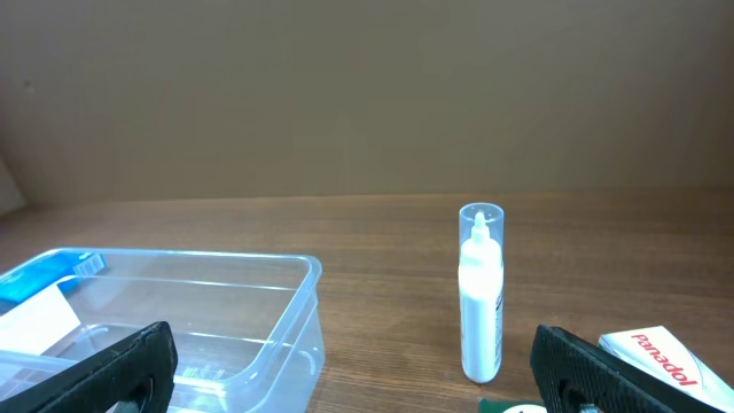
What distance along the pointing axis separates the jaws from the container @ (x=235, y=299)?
8.0 inches more.
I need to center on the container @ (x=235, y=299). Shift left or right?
Left, as far as I can tell.
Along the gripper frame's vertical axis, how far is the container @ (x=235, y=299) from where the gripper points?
You'd move 5.9 inches down.
